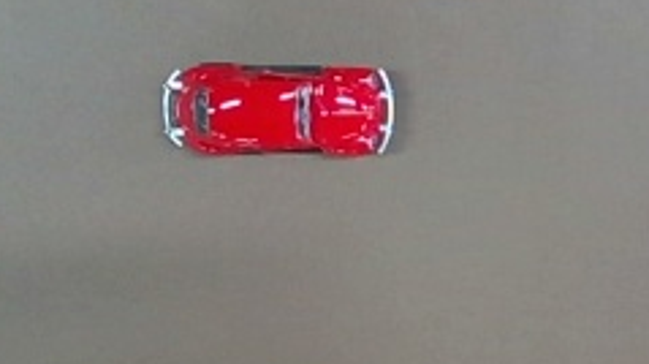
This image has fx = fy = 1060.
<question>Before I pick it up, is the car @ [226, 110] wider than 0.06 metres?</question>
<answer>no</answer>
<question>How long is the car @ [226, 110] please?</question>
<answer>I make the car @ [226, 110] about 0.115 metres.</answer>
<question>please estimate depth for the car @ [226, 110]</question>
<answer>Its depth is about 0.515 metres.</answer>
